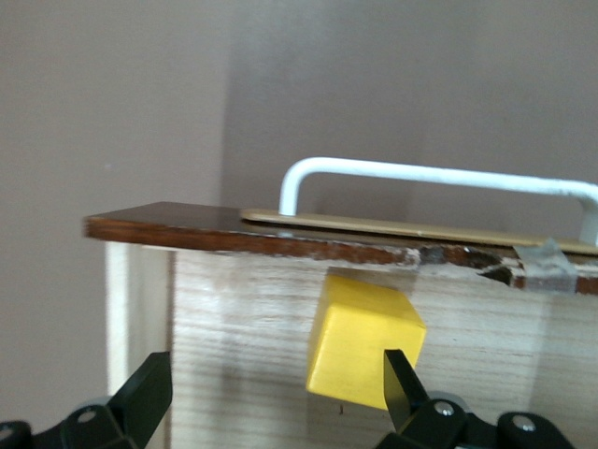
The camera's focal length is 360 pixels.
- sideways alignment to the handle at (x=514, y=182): 5 in right
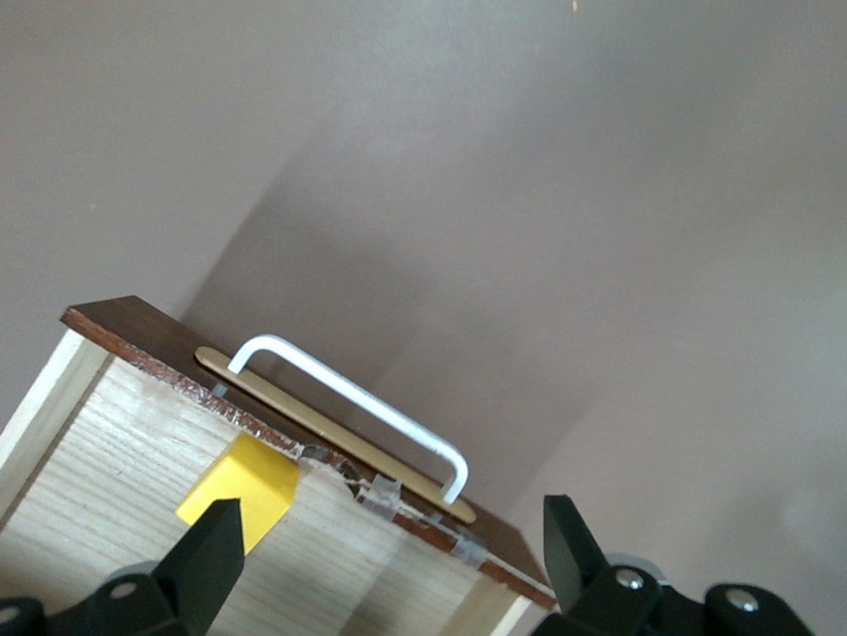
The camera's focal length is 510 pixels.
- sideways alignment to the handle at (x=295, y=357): 3 in left
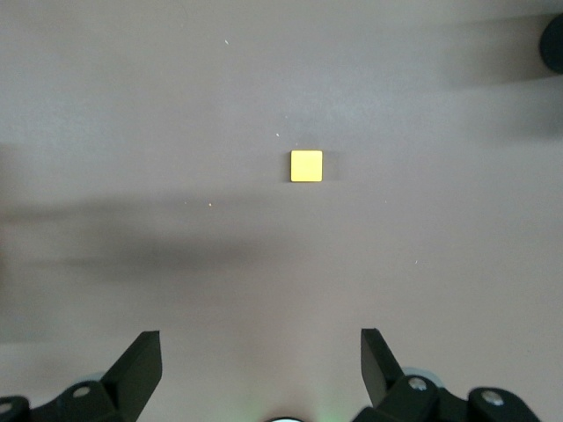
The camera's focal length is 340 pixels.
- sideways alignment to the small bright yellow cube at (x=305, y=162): 2 in right
